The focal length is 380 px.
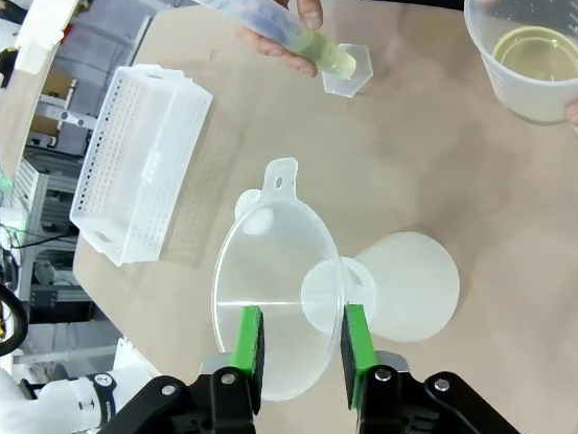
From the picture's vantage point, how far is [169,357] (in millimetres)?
527

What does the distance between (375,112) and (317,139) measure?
2.98 inches

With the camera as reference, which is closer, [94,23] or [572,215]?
[572,215]

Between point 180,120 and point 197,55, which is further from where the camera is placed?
point 197,55

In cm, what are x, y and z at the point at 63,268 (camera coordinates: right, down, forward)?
(-127.7, 28.2, 186.3)

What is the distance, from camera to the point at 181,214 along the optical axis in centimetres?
54.2

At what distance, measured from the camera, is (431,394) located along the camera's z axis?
0.101 m

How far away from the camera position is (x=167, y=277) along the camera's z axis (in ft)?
1.785

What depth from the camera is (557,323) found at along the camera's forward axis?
10.56 inches

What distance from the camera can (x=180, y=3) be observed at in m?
2.165

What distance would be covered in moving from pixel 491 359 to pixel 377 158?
9.13 inches

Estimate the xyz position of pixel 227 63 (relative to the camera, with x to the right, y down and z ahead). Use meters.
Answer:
(-0.093, -0.231, 0.533)

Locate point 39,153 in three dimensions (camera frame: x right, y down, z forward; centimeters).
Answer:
(-131.9, -34.4, 167.7)

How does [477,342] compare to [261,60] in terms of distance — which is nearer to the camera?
[477,342]

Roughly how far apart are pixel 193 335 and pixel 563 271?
0.459 meters

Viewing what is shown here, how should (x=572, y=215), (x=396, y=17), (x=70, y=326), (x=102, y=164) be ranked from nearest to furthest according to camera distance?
(x=572, y=215), (x=396, y=17), (x=102, y=164), (x=70, y=326)

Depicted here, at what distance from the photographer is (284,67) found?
1.542 ft

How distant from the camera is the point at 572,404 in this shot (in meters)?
0.244

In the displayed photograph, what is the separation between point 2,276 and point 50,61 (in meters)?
1.034

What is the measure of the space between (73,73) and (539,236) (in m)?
3.896

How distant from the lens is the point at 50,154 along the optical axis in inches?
70.41

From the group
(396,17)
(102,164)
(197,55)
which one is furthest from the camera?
(102,164)

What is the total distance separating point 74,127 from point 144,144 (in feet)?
9.349
